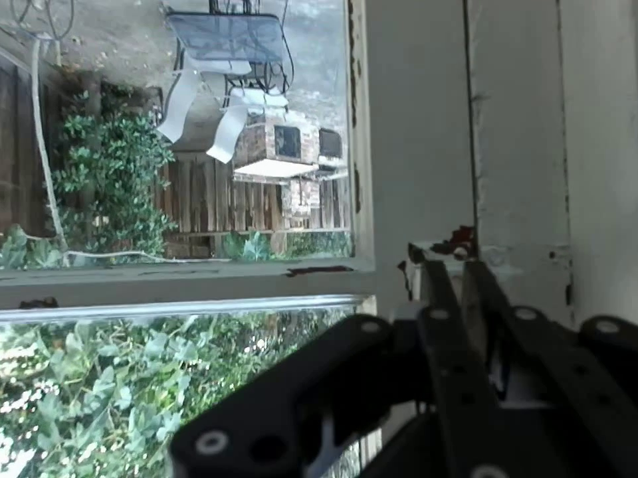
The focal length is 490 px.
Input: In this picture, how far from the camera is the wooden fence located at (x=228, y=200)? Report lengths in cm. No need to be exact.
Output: 500
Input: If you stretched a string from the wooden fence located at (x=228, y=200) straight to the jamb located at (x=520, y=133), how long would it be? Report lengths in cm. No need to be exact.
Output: 490
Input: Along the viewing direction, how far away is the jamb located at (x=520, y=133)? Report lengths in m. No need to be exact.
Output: 0.22
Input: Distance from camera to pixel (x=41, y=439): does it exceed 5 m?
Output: No.
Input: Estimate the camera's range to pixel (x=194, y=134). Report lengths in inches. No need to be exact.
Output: 197
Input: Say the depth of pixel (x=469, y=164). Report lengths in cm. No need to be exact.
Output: 22
